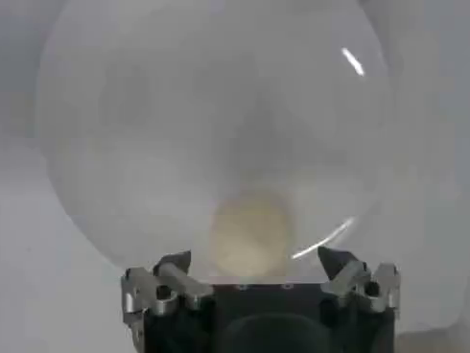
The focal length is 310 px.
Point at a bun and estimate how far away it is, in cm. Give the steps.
Location: (252, 235)
Endpoints: (252, 192), (252, 276)
Apparent size = 276 - 192 = 84 px
Actual size ≈ 9.0 cm
Depth = focal length · actual size / apparent size = 310 · 9.0 / 84 = 33.2 cm
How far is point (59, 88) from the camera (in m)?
0.25
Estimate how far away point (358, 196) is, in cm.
33.3
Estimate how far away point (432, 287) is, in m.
0.39
